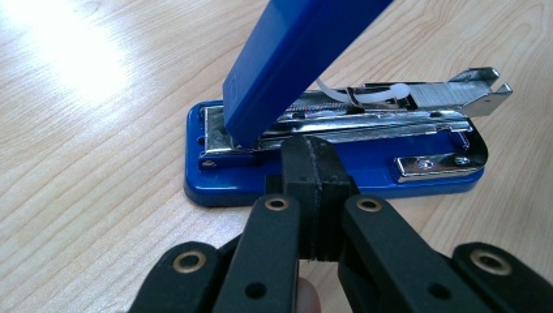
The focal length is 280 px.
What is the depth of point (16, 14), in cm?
17.0
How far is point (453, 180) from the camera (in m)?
0.122
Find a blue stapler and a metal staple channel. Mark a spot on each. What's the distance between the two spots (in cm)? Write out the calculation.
Blue stapler: at (367, 166), depth ≈ 12.1 cm
Metal staple channel: at (393, 107), depth ≈ 11.5 cm
Gap in the image plane ≈ 2.6 cm
Depth gap = 12.1 − 11.5 = 0.6 cm
Distance = √(gap in the image plane² + depth gap²) = √(2.6² + 0.6²) = 2.7 cm
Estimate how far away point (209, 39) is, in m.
0.175
